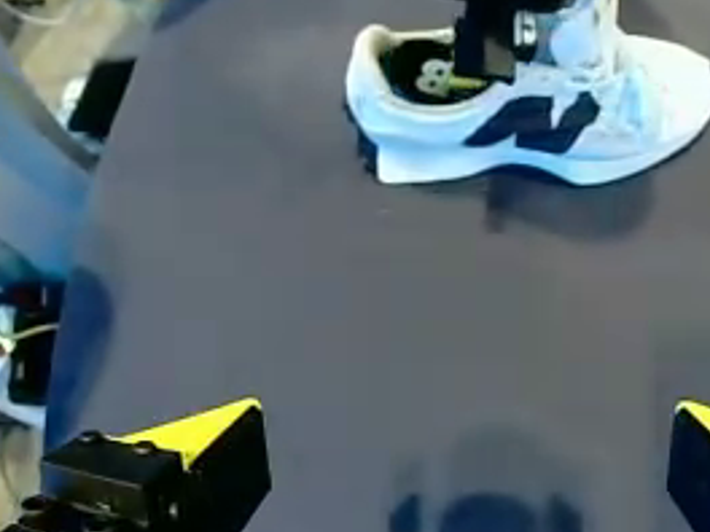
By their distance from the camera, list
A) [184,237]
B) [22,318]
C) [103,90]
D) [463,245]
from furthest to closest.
[103,90]
[22,318]
[184,237]
[463,245]

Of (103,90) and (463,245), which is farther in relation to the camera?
(103,90)

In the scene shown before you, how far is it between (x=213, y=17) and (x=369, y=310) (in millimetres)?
372

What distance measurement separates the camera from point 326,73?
1.639ft

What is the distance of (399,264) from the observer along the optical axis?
424mm

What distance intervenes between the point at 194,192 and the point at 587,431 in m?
0.374

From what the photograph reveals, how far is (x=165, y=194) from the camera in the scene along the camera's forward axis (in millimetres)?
498

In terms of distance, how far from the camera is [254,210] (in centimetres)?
47.0

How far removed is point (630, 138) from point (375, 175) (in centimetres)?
20.3

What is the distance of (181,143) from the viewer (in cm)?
51.3

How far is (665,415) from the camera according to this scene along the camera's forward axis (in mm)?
341

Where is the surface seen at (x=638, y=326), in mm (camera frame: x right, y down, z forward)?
(199, 47, 365)

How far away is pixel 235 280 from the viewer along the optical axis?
45.3 centimetres

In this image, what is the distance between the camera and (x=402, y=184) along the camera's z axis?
44.5 cm

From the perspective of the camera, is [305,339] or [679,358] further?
[305,339]

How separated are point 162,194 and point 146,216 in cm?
2.5

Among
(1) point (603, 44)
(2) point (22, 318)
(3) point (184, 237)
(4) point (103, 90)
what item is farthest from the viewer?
(4) point (103, 90)

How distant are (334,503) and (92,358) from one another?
24.6 cm

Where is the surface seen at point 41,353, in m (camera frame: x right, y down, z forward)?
(-0.609, 0.178, 0.964)

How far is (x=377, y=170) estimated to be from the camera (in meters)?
0.444

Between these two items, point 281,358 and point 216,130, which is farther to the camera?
point 216,130

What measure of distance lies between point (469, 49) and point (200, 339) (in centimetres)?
30.2

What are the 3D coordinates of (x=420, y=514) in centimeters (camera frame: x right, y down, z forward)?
(3.9, 17.2, 36.3)
